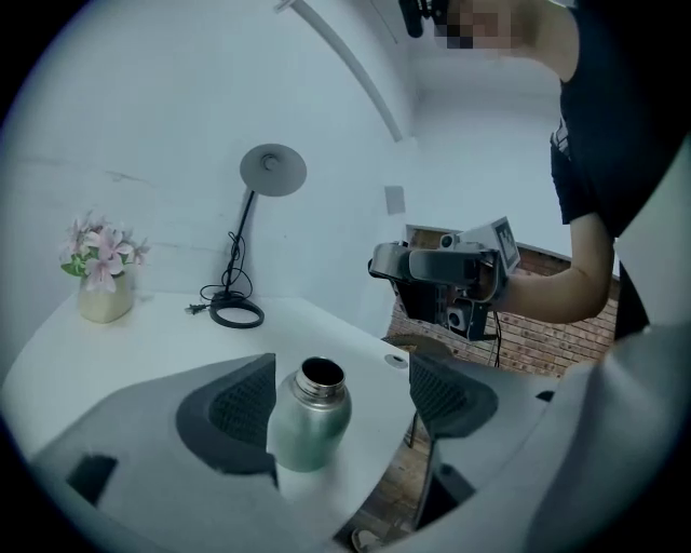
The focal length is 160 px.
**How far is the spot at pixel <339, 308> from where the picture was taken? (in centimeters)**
103.1 cm

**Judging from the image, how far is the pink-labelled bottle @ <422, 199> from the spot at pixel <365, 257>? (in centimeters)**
pink-labelled bottle not found

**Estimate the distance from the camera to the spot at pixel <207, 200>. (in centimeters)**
37.0 cm

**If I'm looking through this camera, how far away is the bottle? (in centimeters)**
9.8 cm

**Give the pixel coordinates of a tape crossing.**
not in view

